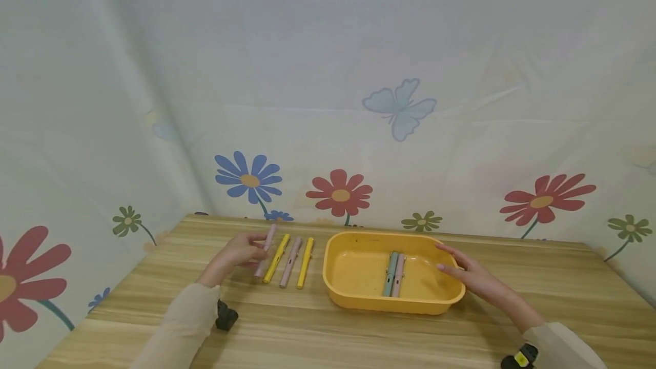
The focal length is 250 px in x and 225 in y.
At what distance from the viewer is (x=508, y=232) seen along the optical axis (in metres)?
0.608

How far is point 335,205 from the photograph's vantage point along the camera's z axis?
0.602 metres

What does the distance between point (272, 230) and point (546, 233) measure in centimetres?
64.6

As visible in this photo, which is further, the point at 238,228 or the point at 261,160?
the point at 238,228

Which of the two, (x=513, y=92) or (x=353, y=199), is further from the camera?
(x=353, y=199)

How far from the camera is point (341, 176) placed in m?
0.541

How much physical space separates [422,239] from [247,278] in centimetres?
36.9

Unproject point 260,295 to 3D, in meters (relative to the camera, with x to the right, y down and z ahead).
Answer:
(-0.135, 0.224, 0.463)

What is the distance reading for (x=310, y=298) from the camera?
45.8cm

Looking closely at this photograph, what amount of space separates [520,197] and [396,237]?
0.273 m

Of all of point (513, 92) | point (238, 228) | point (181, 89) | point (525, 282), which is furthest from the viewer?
point (238, 228)

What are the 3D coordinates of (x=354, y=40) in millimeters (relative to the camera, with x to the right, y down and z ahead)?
(30, -240, 375)

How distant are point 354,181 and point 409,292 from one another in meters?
0.275

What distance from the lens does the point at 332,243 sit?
1.739 feet

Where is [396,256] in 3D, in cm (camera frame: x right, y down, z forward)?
(13.3, 16.8, 53.8)

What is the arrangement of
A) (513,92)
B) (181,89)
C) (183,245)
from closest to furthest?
1. (513,92)
2. (181,89)
3. (183,245)

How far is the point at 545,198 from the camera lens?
0.525 metres

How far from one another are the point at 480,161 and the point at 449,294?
28.6cm

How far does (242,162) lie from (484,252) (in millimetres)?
578

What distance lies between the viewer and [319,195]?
582mm

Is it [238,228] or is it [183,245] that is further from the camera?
[238,228]

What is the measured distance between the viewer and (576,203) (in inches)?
21.01

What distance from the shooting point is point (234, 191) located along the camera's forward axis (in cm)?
59.5
